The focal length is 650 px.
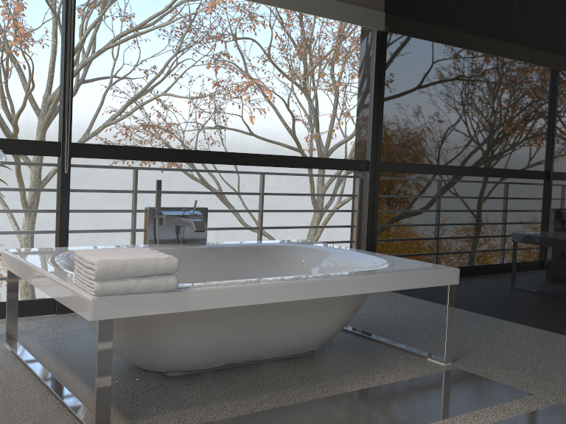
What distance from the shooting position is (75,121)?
5.60 m

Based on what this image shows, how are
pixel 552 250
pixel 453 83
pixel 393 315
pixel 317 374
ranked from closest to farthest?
1. pixel 317 374
2. pixel 552 250
3. pixel 393 315
4. pixel 453 83

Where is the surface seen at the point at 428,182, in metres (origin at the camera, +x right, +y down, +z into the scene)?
(1.14, -0.23, 5.10)

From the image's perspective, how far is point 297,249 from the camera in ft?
13.4

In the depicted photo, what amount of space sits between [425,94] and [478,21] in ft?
2.24

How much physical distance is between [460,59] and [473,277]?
1.61m

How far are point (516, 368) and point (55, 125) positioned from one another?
4.00 m

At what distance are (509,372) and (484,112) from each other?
206 centimetres

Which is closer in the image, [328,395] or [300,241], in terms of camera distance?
[328,395]

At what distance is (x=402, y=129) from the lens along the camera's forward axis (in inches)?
210

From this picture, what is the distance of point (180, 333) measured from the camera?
9.16 feet

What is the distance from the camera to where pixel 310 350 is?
11.2 ft

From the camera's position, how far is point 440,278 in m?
3.32

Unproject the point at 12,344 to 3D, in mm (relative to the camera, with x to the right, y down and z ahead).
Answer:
(-1379, 677, 3337)

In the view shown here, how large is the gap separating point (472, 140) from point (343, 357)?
2.11 metres

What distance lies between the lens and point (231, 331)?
2.93 metres

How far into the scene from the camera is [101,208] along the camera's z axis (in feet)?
18.3

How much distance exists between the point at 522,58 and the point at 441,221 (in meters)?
1.32

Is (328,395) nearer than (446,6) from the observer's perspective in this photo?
Yes

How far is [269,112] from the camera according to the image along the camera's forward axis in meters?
6.69

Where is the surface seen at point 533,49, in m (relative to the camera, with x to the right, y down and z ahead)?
(1.67, -1.09, 4.35)

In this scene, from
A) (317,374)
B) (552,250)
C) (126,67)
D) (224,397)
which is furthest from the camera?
(126,67)

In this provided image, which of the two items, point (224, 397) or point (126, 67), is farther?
point (126, 67)
